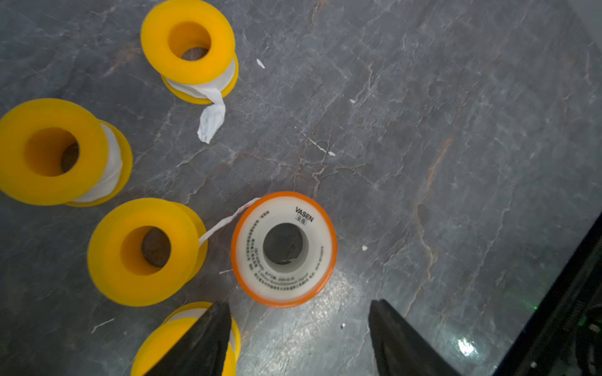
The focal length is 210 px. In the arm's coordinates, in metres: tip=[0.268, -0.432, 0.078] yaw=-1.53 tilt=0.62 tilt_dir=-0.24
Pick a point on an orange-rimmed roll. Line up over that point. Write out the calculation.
Orange-rimmed roll: pixel (283, 249)
Where the gripper would land: (285, 280)
Error right in the picture ≈ 0.001 m
Error up in the picture ≈ 0.015 m
Picture right, in the arm's axes = (cos(yaw), sin(yaw)) = (cos(-1.53), sin(-1.53)) = (0.041, -0.999)
Picture up, in the arm's axes = (-sin(yaw), cos(yaw)) = (0.999, 0.041)
Move = error right × picture right + error up × picture up = 0.001 × (0.041, -0.999) + 0.015 × (0.999, 0.041) = (0.015, 0.000) m
New position = tip + move = (0.268, -0.432) + (0.015, 0.000) = (0.283, -0.432) m
Length of the move = √(0.015² + 0.000²) = 0.015 m
Lined up before the move (within 0.02 m)? 0.015 < 0.02, so yes
